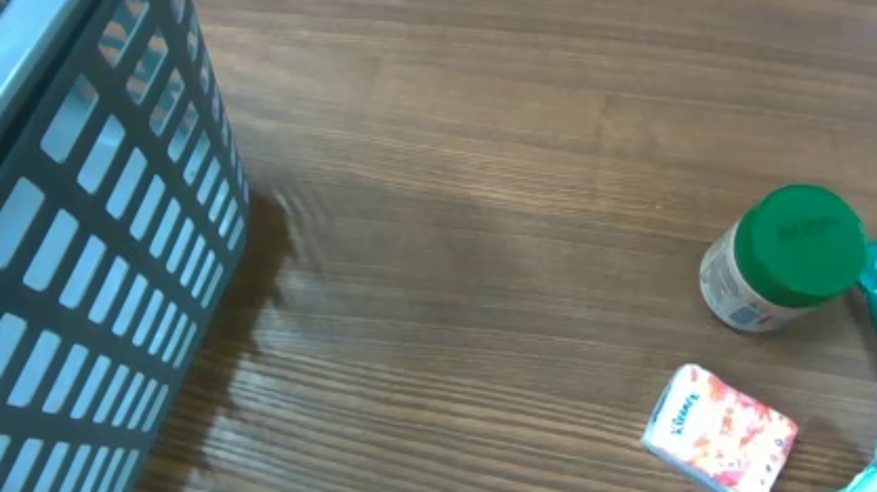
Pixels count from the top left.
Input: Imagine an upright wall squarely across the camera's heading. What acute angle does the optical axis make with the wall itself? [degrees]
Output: 21 deg
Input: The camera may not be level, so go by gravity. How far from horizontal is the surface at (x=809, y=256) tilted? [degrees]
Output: 2 deg
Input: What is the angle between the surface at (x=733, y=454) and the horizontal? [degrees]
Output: 6 deg
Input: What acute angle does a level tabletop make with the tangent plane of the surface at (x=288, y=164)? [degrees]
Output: 0 deg
